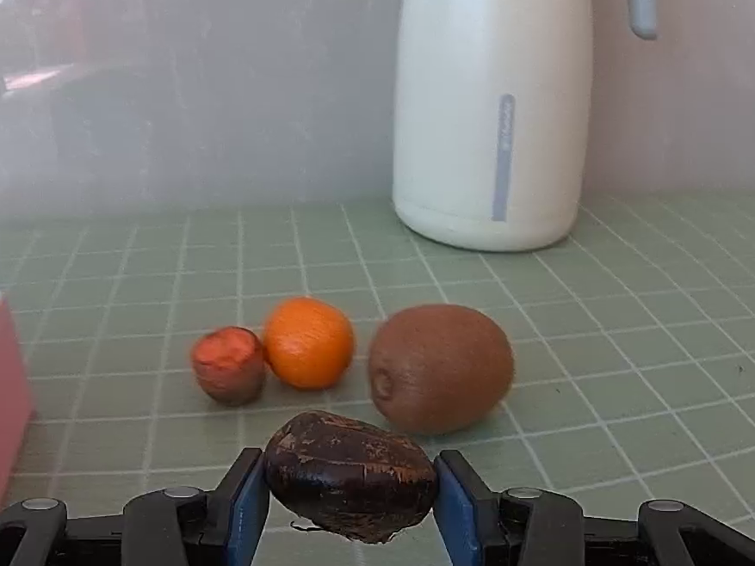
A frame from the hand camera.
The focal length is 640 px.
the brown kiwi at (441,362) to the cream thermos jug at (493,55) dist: 20.9 cm
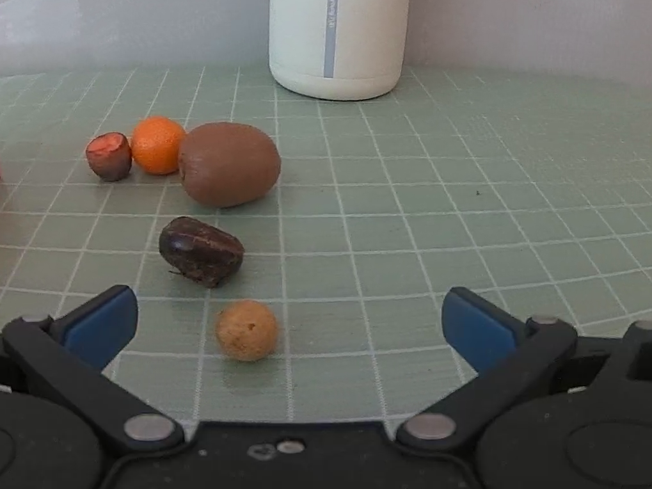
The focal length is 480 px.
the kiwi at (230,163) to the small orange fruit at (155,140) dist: 6.5 cm
